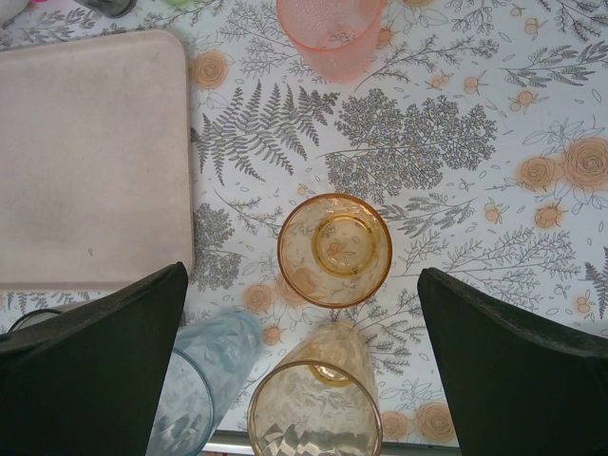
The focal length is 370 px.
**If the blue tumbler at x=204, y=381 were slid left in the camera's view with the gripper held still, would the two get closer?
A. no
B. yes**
A

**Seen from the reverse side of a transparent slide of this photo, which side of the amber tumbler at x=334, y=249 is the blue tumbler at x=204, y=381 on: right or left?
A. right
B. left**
A

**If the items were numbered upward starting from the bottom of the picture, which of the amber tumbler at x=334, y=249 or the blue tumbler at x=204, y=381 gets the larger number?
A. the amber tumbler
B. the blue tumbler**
A

